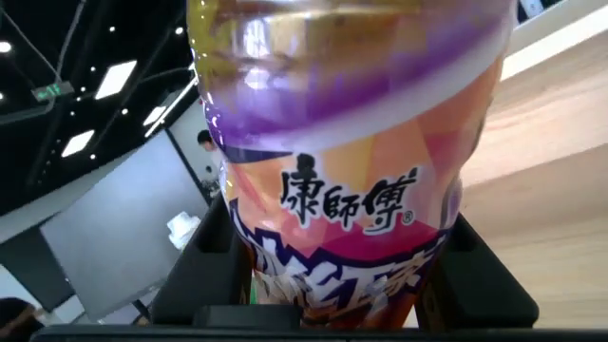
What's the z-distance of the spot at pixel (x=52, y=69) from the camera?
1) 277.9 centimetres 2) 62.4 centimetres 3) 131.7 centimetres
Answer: 1
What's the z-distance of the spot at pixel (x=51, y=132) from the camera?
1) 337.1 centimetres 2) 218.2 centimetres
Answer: 1
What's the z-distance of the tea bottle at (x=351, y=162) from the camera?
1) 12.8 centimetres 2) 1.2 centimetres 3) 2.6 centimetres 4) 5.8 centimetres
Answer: 4
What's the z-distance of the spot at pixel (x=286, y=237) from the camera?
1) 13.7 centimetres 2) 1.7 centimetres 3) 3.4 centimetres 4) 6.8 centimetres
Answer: 4
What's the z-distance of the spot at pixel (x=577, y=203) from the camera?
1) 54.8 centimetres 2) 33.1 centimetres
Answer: 2
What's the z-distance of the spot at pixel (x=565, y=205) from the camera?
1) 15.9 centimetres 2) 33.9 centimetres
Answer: 2
